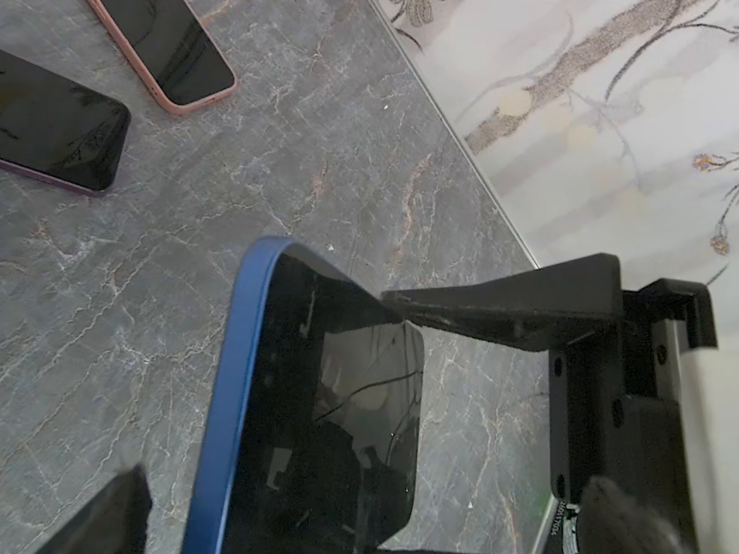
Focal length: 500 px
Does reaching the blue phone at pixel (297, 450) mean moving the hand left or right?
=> left
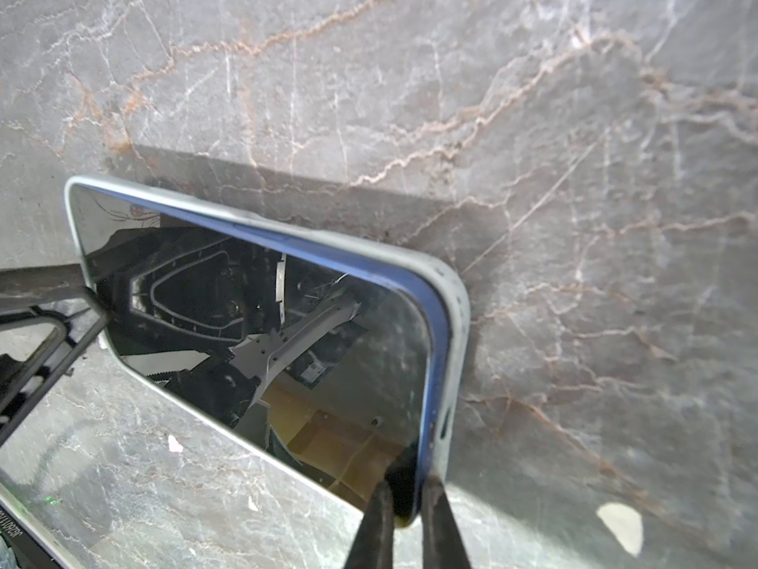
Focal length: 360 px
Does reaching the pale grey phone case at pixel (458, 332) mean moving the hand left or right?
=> right
